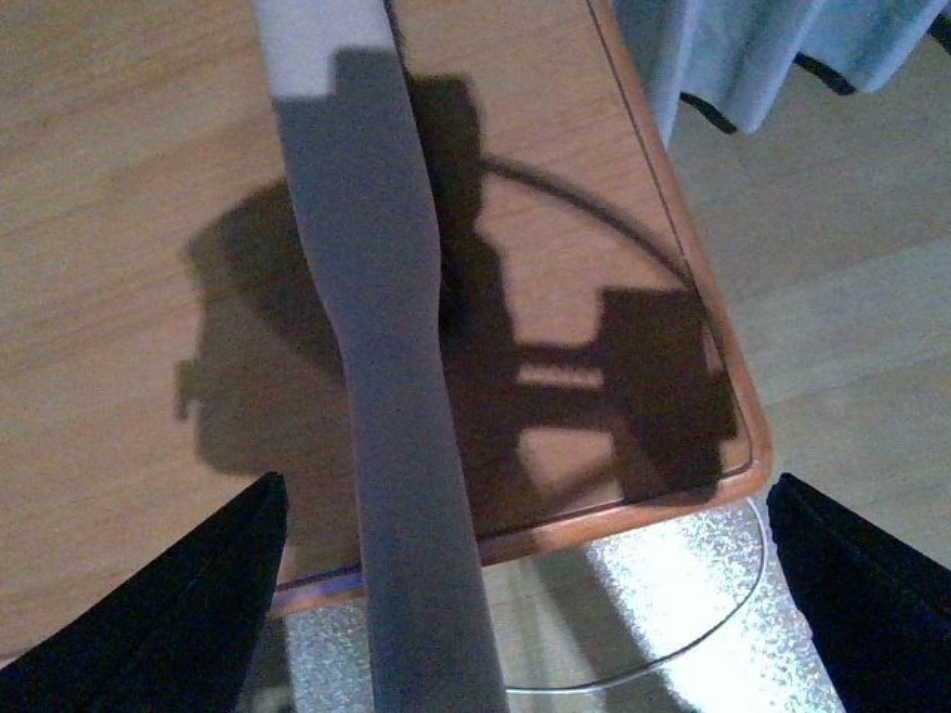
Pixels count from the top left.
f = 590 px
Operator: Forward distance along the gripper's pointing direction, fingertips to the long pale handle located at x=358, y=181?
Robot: approximately 81 mm
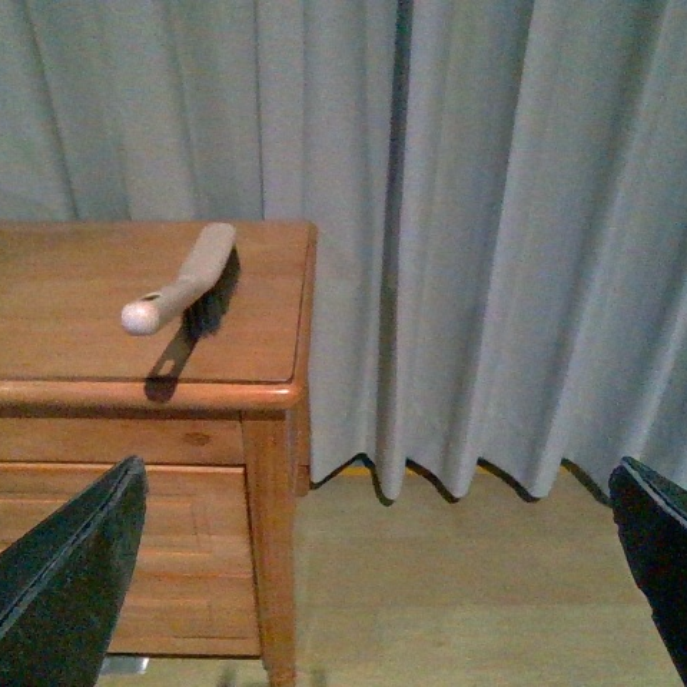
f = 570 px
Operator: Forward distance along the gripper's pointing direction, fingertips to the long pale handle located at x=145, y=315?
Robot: approximately 247 mm
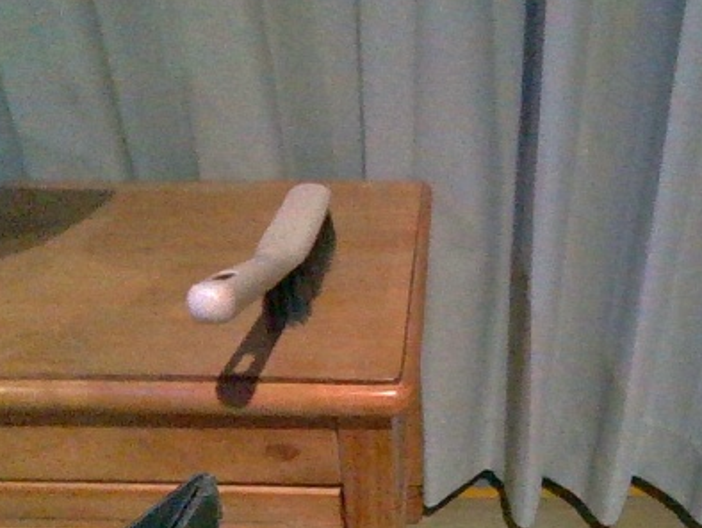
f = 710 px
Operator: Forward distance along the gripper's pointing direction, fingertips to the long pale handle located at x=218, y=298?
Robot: approximately 247 mm
